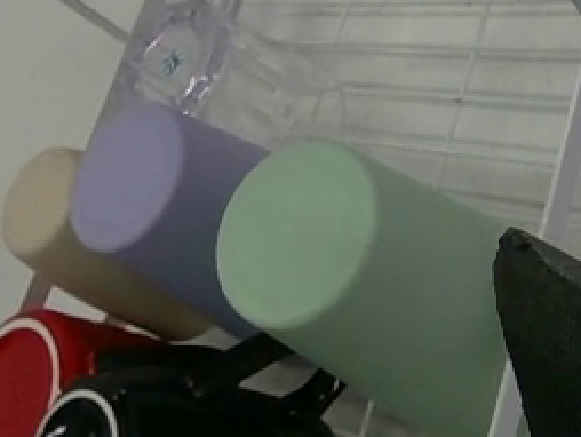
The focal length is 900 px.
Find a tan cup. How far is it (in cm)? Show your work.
Pixel: (42, 241)
Opposite edges: (21, 170), (138, 326)
Span in pixels = sqrt((138 - 21)^2 + (326 - 170)^2) = 195 px
Physical span ≈ 9.1 cm
Distance from the camera = focal length * physical span / span in pixels = 900 * 9.1 / 195 = 42.0 cm
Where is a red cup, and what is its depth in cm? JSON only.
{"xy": [42, 351], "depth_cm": 38.7}
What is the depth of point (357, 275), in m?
0.251
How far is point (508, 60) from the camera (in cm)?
45.8
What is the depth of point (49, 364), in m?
0.379
